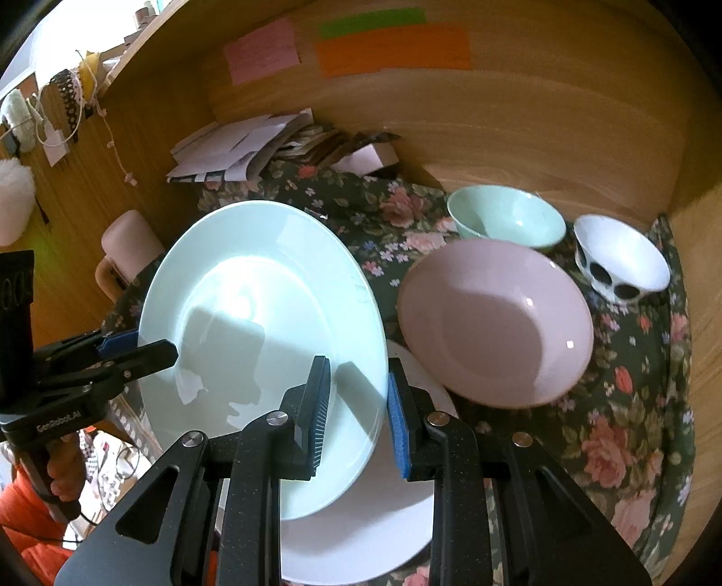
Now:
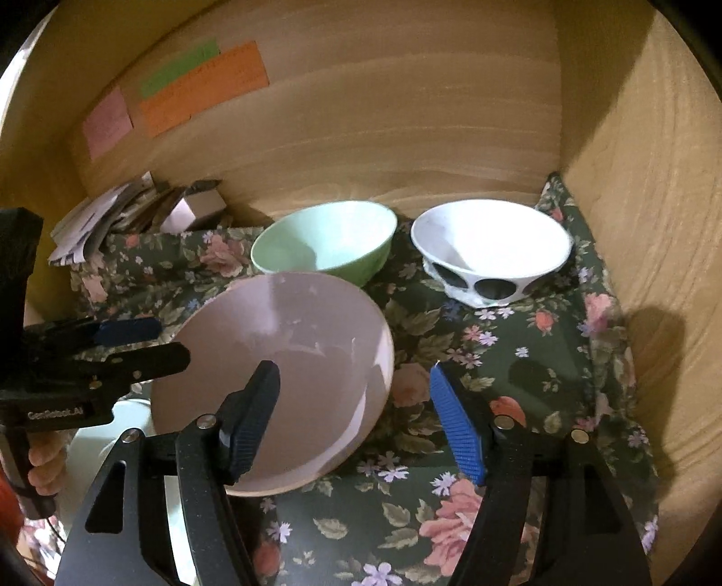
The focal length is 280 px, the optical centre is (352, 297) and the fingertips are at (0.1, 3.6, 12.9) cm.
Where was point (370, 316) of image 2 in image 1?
[574, 294]
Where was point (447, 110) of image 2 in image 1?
[606, 143]
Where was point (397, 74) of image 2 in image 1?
[578, 102]
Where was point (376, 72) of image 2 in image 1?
[564, 94]
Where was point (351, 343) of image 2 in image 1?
[553, 309]
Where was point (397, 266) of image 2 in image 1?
[550, 253]
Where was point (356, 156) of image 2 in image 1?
[533, 155]
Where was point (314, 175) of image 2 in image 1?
[492, 159]
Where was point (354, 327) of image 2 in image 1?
[558, 297]
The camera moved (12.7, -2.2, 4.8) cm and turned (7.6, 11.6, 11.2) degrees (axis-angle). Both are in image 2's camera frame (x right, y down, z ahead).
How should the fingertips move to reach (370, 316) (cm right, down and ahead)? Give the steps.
Match in image 1: (574, 294)
Lens distortion: too large to triangulate
Depth by eye ≈ 16.1 cm
Right of the camera = (x − centre x) × depth ÷ focal length = (370 − 352) × 16.1 ÷ 280 = 1.0 cm
Down from the camera = (y − centre y) × depth ÷ focal length = (316 − 297) × 16.1 ÷ 280 = 1.1 cm
From the fingertips = (right, down, depth) − fingertips = (1.0, 1.1, 16.1) − (0.1, 3.6, 12.9) = (0.9, -2.5, 3.2) cm
Would closing now pinch that exact spot? no
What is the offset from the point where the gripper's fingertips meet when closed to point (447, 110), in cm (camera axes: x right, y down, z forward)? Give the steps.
Match in image 1: (606, 143)
Lens distortion: too large to triangulate
Depth by eye ≈ 22.2 cm
Right of the camera ≈ 9.5 cm
Down from the camera ≈ -18.8 cm
From the fingertips = (right, down, depth) − fingertips = (9.5, -18.8, 22.2) − (0.1, 3.6, 12.9) = (9.4, -22.4, 9.3) cm
Would closing now pinch that exact spot? no
